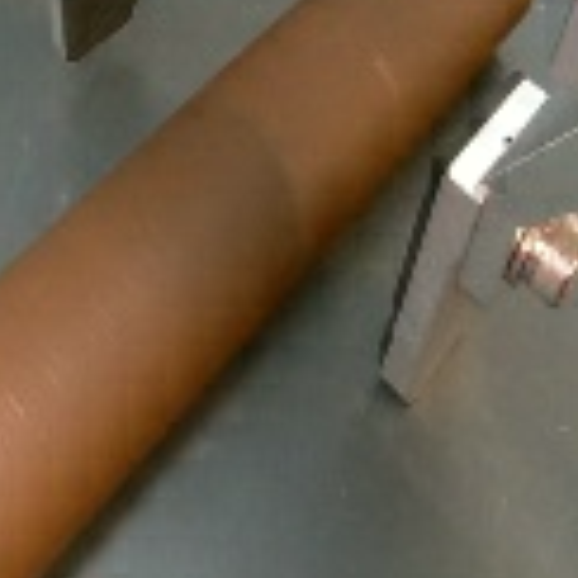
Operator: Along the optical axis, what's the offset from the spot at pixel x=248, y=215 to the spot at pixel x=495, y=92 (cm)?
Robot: by 5.3cm
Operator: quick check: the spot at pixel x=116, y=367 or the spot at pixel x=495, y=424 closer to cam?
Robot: It looks like the spot at pixel x=116, y=367 is nearer.
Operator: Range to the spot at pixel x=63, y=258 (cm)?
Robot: Estimated at 11.4cm.
